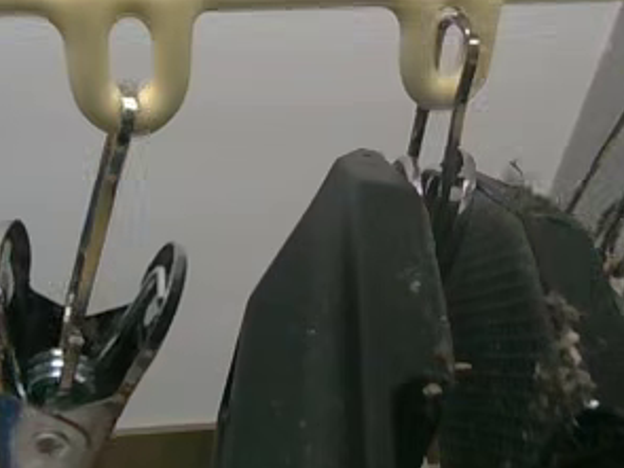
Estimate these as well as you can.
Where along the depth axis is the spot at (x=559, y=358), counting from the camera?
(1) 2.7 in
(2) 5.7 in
(1) 2.7 in
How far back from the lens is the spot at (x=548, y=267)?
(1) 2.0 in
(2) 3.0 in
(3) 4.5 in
(2) 3.0 in
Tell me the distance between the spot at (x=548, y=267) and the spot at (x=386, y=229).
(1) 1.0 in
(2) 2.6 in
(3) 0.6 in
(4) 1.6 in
(3) 0.6 in
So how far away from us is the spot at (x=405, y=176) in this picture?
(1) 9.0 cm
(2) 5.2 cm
(1) 9.0 cm
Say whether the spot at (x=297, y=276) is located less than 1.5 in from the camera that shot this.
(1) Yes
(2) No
(2) No
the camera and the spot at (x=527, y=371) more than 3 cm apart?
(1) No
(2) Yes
(2) Yes
